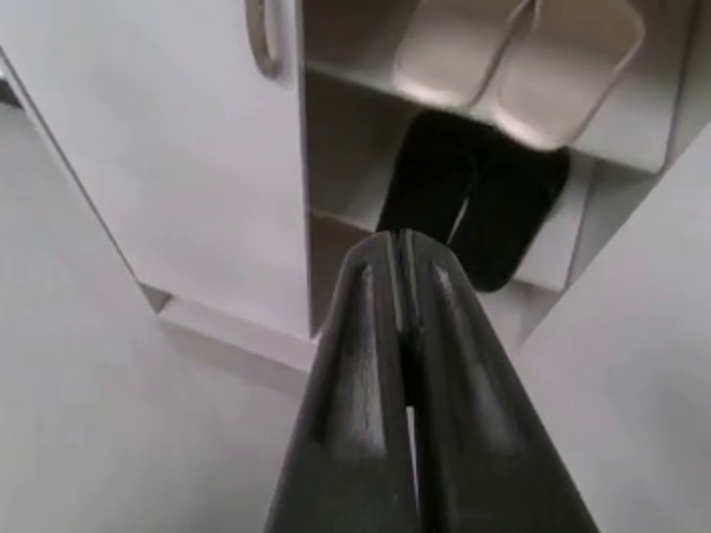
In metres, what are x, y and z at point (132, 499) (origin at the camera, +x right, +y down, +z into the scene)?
(-0.313, 0.326, 0.910)

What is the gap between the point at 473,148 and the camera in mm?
699

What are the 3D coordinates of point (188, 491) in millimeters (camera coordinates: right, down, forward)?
(-234, 315, 913)

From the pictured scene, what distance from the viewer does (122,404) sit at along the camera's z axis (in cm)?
96.6

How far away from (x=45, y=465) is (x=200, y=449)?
0.731 ft

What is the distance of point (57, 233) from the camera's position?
3.570 feet

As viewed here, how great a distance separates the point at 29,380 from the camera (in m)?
0.983

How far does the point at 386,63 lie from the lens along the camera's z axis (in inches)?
21.37

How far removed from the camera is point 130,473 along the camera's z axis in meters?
0.923

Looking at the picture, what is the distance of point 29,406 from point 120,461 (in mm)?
166

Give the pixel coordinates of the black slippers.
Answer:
(473,192)

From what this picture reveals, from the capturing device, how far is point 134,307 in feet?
3.396

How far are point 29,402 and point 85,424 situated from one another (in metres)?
0.096

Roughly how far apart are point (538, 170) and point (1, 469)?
2.729ft

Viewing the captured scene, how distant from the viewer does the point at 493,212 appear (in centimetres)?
68.4
